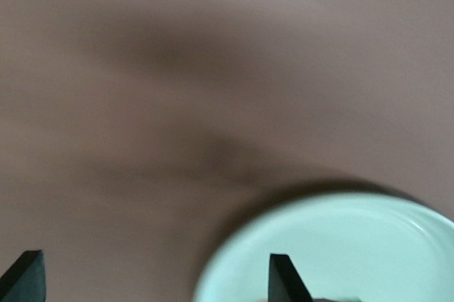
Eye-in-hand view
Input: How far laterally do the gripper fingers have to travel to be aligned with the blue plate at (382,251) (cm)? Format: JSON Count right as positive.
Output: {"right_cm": 14.9}
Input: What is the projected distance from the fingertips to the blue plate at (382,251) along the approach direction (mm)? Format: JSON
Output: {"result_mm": 93}
